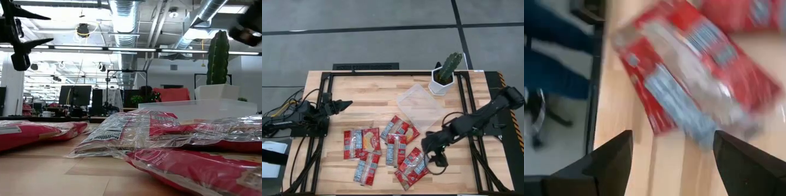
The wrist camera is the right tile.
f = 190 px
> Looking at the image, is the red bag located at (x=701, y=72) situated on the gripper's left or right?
right
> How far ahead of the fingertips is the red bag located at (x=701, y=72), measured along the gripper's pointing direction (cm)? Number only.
15.2
